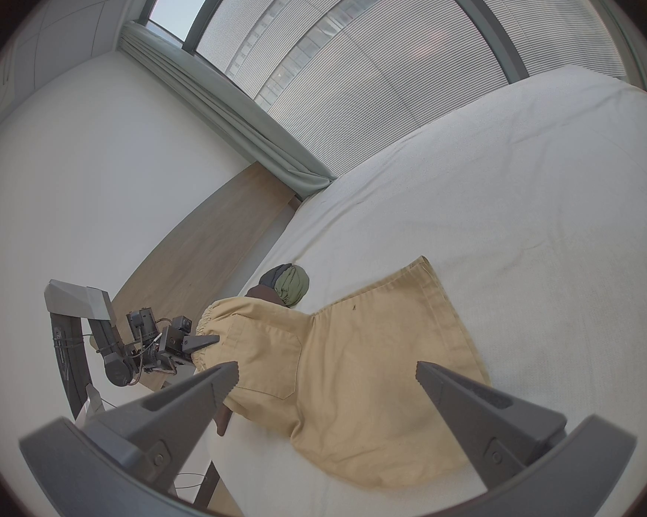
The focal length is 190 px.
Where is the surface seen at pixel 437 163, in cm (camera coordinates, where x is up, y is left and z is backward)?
(26.6, -31.3, -45.9)

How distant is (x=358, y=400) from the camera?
0.20 m

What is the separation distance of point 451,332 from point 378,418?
127 mm

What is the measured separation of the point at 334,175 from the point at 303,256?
836 millimetres

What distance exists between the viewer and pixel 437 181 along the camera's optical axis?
40.4 cm

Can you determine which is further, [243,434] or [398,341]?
[243,434]

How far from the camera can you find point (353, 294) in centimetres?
34.2

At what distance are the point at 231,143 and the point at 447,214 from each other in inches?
58.27

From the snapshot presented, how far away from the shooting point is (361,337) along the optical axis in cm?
26.3

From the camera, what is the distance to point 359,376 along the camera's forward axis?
22.6cm

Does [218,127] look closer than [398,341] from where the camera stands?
No

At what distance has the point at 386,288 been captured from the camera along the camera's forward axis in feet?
0.96

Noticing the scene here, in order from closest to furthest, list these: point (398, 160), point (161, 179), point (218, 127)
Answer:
point (398, 160)
point (161, 179)
point (218, 127)

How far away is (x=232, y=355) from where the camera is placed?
247 mm

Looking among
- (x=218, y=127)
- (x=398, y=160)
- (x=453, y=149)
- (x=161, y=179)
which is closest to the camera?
(x=453, y=149)

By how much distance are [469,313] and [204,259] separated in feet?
3.49

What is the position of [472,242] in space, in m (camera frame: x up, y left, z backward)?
(0.025, -0.215, -0.236)

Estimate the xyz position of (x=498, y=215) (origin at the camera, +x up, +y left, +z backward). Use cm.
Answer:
(6.9, -26.3, -22.6)

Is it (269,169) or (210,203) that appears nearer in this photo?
(210,203)

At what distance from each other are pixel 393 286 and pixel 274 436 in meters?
0.31

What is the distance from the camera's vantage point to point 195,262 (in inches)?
34.14

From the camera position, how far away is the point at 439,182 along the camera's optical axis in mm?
394

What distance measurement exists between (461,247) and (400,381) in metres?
0.20
